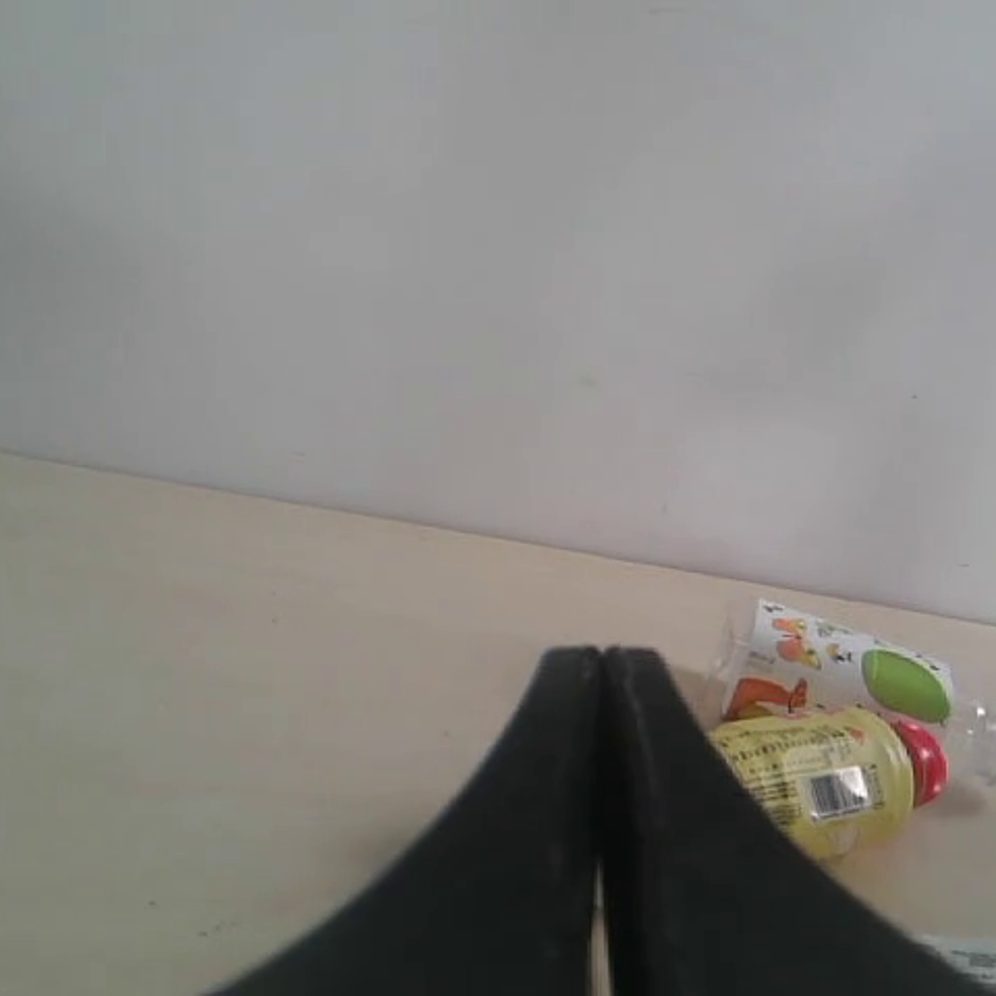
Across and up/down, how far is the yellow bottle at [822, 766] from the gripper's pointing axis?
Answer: 3.8 in right, then 8.5 in down
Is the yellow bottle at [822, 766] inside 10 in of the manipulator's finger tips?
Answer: no
